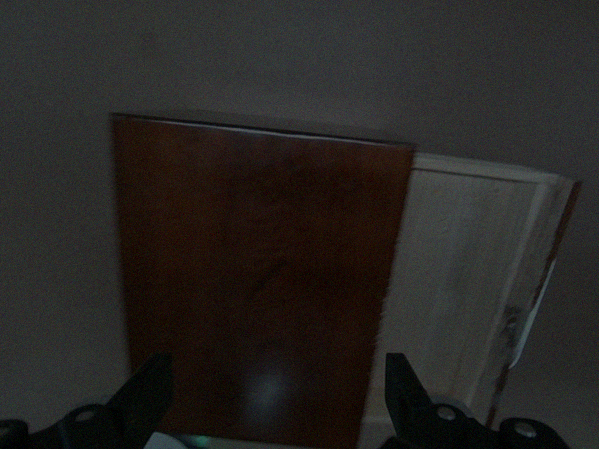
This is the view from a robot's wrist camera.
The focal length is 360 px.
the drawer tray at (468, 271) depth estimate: 431 millimeters.
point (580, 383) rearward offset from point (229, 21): 157 millimeters.
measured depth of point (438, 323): 454 millimeters.
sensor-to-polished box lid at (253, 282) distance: 344 millimeters.
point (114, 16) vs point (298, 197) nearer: Point (298, 197).
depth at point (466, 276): 433 millimeters.
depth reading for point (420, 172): 389 millimeters.
